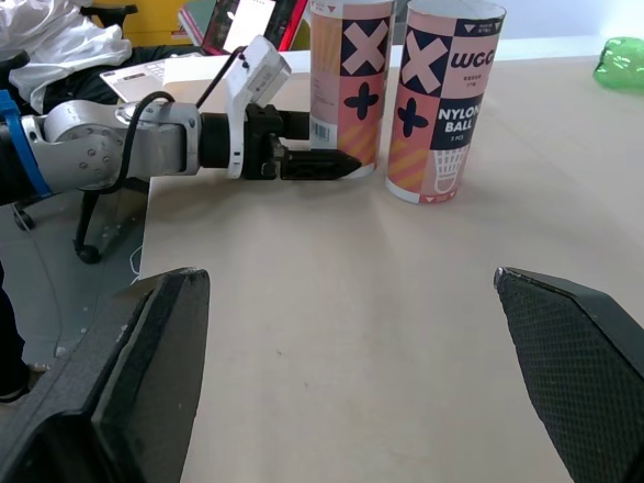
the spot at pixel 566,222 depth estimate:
336 millimeters
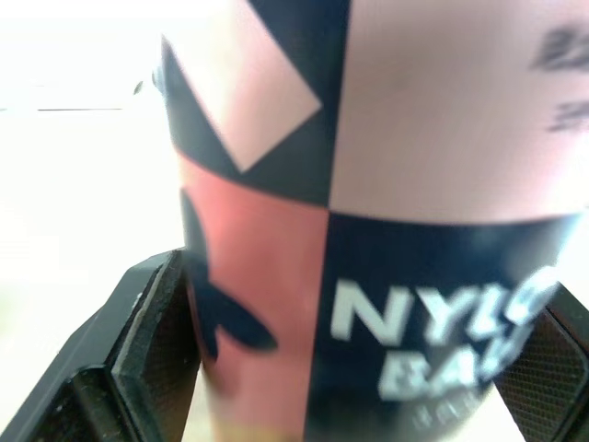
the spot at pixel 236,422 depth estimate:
69 millimeters
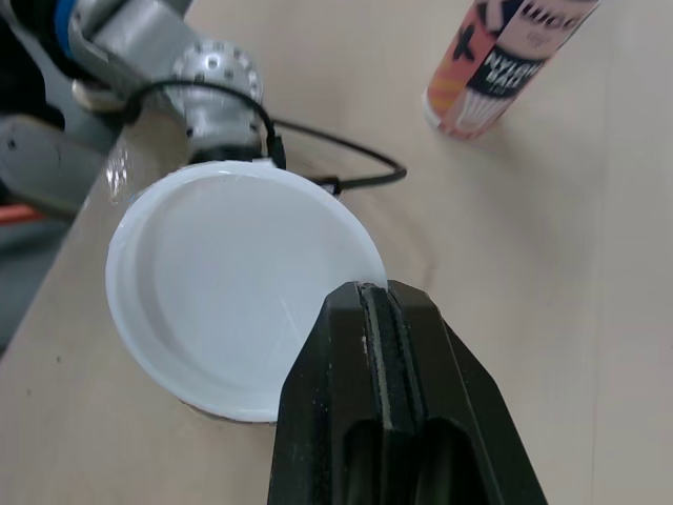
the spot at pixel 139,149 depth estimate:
280 millimeters
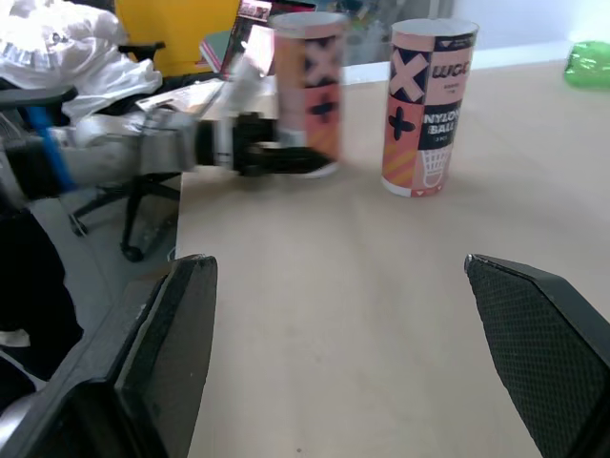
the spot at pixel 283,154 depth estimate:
359 millimeters
